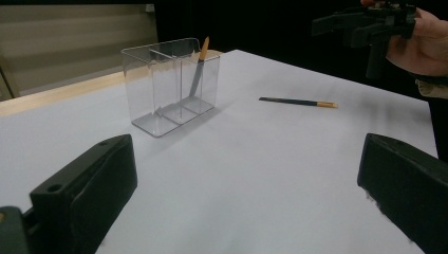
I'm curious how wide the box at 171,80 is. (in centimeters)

13.0 cm

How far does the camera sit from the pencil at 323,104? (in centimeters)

42.6 cm

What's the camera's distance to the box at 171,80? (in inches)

10.9 in

